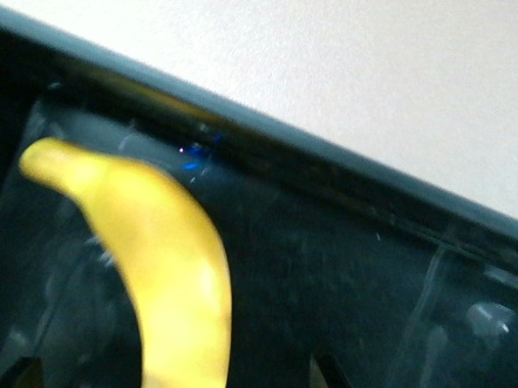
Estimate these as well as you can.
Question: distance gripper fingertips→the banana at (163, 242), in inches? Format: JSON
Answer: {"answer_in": 1.9}

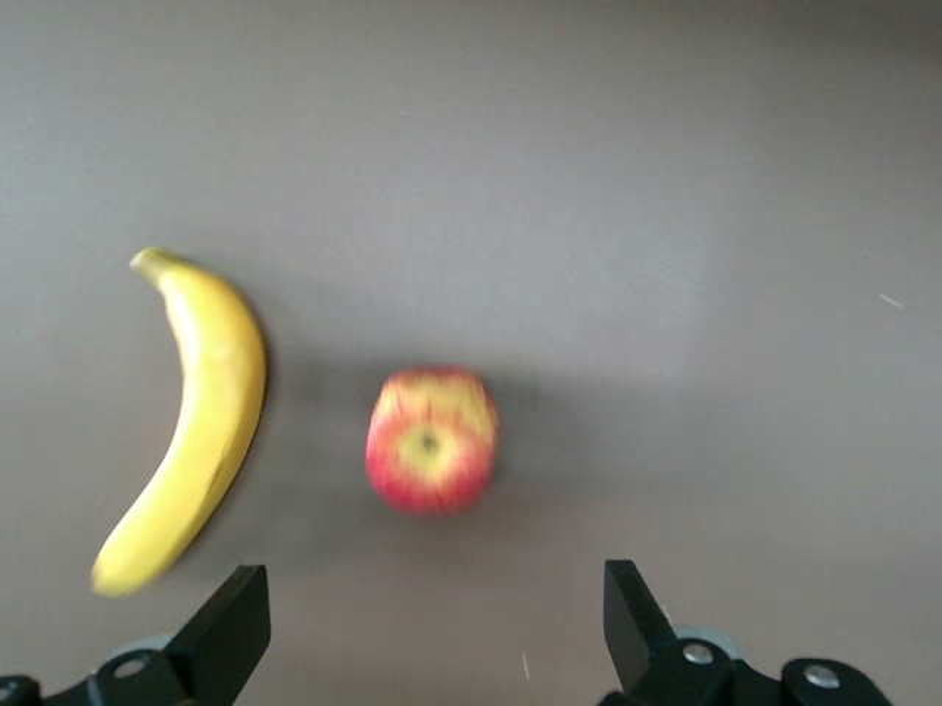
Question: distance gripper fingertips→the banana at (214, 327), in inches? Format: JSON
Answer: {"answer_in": 8.0}

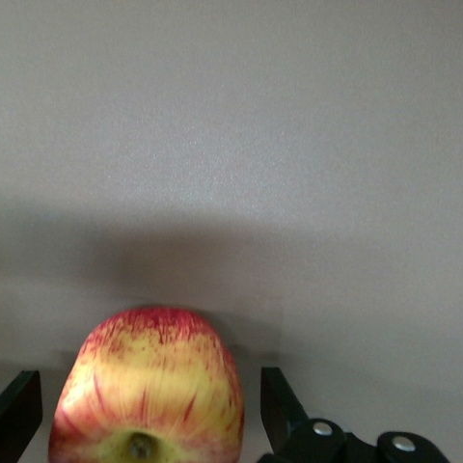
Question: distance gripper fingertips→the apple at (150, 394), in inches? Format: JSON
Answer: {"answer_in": 1.8}

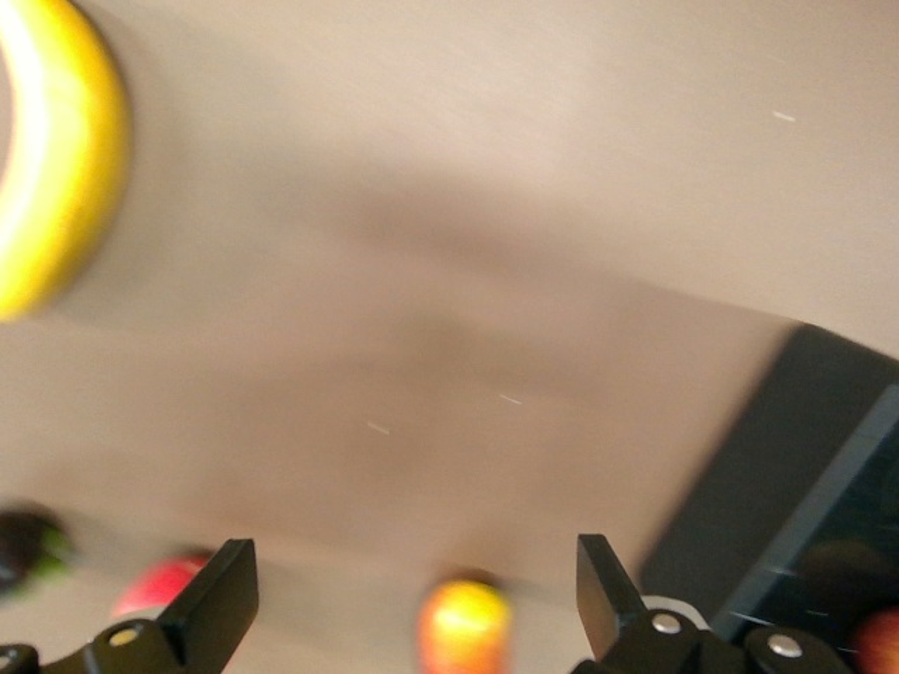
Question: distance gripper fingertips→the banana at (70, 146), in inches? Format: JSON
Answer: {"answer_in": 10.7}

